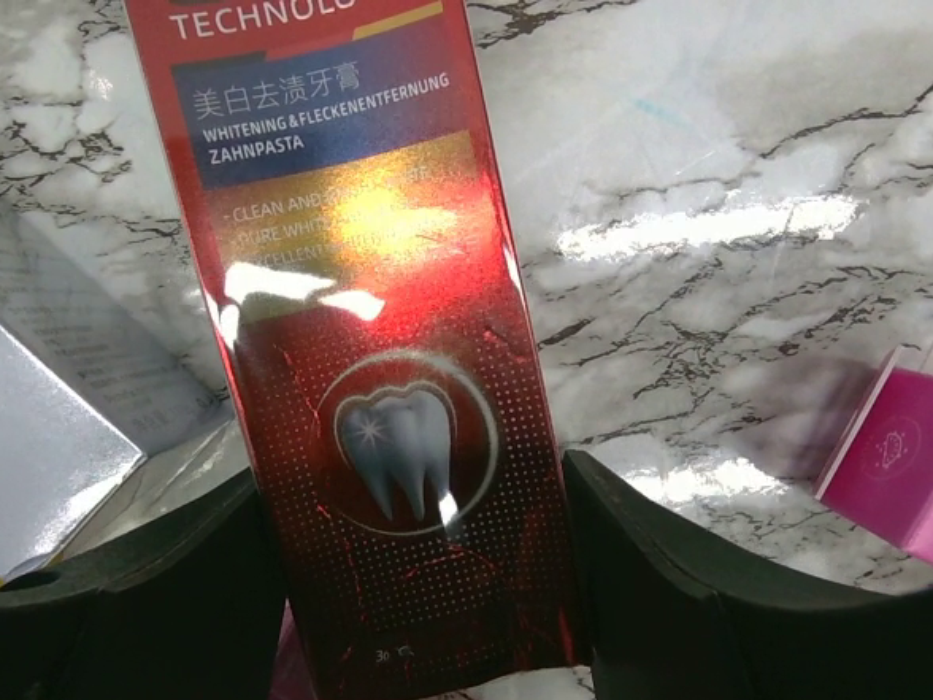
Once the photo is flipped left to right, which side of the frame holds the pink carton at 892,476, left or right?
=> left
Swinging the camera to the right, is the pink carton at 892,476 lost from view later or earlier than the middle of the current shot?
=> later
